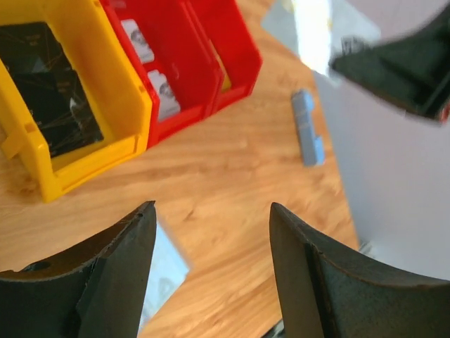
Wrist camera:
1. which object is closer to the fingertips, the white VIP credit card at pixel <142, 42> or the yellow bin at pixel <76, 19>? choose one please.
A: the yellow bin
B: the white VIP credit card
A: the yellow bin
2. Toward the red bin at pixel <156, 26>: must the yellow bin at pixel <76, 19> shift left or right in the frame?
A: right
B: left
A: right
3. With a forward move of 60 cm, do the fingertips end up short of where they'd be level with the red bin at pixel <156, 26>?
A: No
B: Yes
A: No
